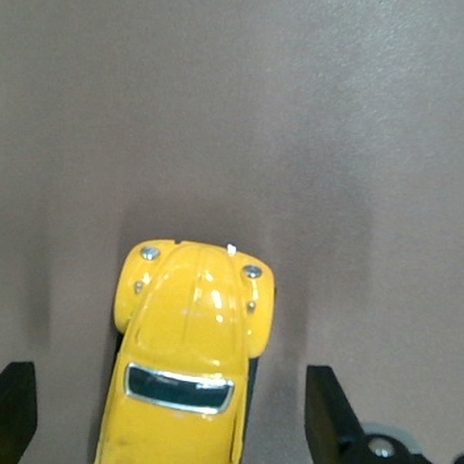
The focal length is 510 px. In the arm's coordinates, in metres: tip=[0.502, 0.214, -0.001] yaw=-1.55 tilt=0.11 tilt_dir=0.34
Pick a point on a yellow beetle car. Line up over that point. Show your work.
Yellow beetle car: pixel (181, 392)
Spot straight below the gripper: (175, 380)
Error right in the image ~ 0.004 m
Error up in the image ~ 0.009 m, after correcting for the viewing angle (in raw pixels, the point is below the landing spot)
Image right, in the arm's axes = (cos(yaw), sin(yaw)) = (cos(-1.55), sin(-1.55)) = (0.021, -1.000)
Image up, in the arm's axes = (-sin(yaw), cos(yaw)) = (1.000, 0.021)
Move = error right * image right + error up * image up = 0.004 * (0.021, -1.000) + 0.009 * (1.000, 0.021) = (0.009, -0.004) m
Target = tip + move = (0.502, 0.214) + (0.009, -0.004) = (0.511, 0.210) m
Length of the move = sqrt(0.009**2 + (-0.004)**2) = 0.010 m
Lined up before the move (within 0.02 m)? 0.010 < 0.02, so yes
